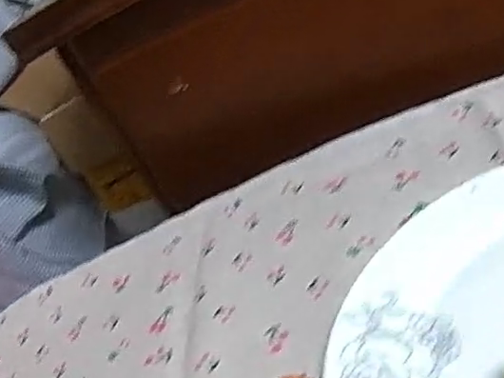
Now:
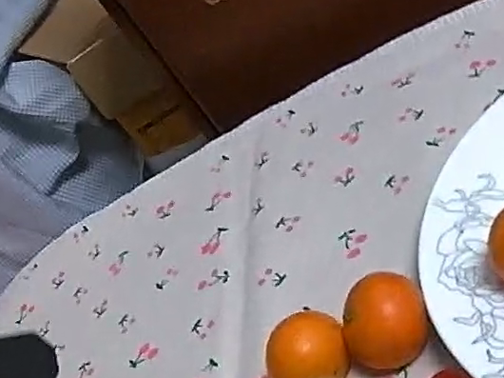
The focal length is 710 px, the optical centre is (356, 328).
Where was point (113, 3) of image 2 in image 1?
[84, 81]
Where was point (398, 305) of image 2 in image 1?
out of view
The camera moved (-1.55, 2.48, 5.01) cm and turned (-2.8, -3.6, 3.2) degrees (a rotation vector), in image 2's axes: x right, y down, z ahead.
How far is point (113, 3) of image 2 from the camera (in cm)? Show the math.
Same point in image 1: (84, 81)
Lens distortion: too large to triangulate
Estimated depth ≈ 40.9 cm
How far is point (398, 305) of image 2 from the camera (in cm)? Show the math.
Same point in image 1: out of view, so can't triangulate
Estimated depth ≈ 22.2 cm
